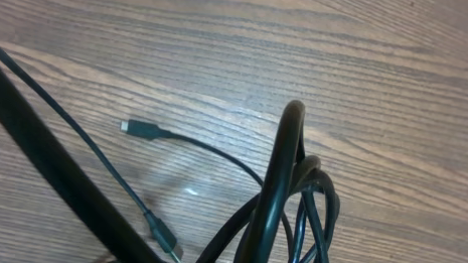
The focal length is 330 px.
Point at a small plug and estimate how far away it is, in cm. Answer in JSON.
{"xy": [165, 238], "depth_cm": 26.6}
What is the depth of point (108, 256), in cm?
25.6
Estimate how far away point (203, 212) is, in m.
0.28
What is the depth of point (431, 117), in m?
0.35
